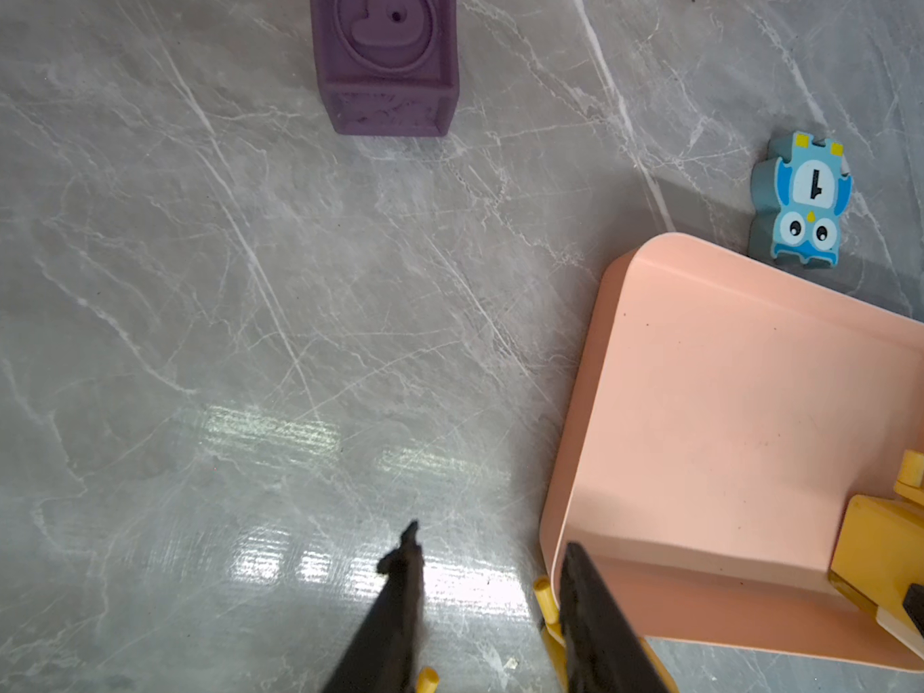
Starting from the centre of the picture, which direction leads away from the seemingly pink tray @ (757, 392), right or left?
A. left B. right
A
To drag the seemingly pink tray @ (757, 392) toward the middle of the image, which side of it do you hold, right or left?
A. left B. right
A
